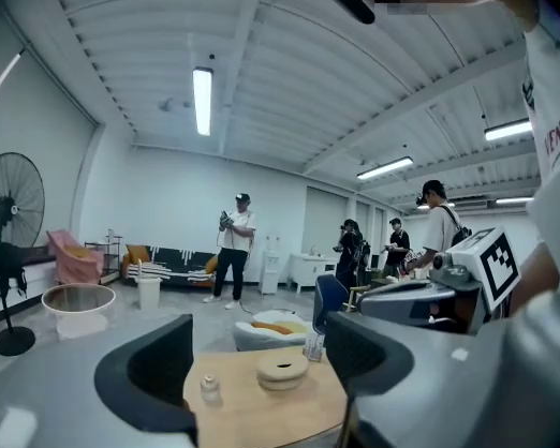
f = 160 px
Compute the depth of the spot at pixel <322, 202> in camera coordinates.
~4.43m

how far is the spot at pixel <227, 191> from the spot at pixel <251, 311> in real life
~2.45m

Compute the depth of the spot at pixel <195, 328> in camera coordinates.
~1.41m

checking depth order, the spot at pixel <337, 103> or the spot at pixel <152, 221> nearer the camera?
The spot at pixel <337, 103>

Which sits in front relative to the camera, the spot at pixel <251, 311> or the spot at pixel <187, 136>?
The spot at pixel <251, 311>

does the camera sit more than 2m from the spot at pixel <227, 191>
Yes

